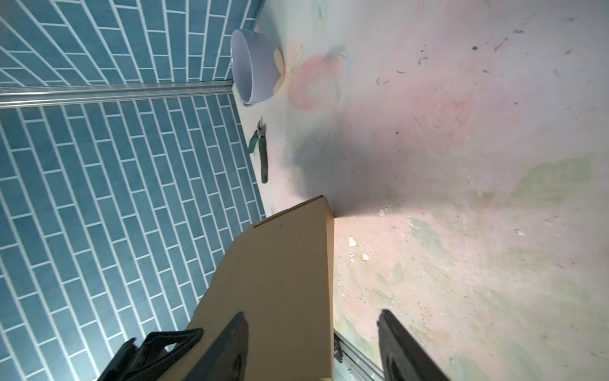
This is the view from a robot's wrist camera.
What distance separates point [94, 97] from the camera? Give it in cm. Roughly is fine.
About 62 cm.
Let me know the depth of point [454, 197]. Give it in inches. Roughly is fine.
I'd say 9 in.
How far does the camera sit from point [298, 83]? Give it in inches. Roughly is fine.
Somewhere near 16 in.
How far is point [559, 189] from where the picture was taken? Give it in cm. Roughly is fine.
Roughly 16 cm.
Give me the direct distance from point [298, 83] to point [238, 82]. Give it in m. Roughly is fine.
It comes to 0.15 m.
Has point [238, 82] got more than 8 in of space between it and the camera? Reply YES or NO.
YES.
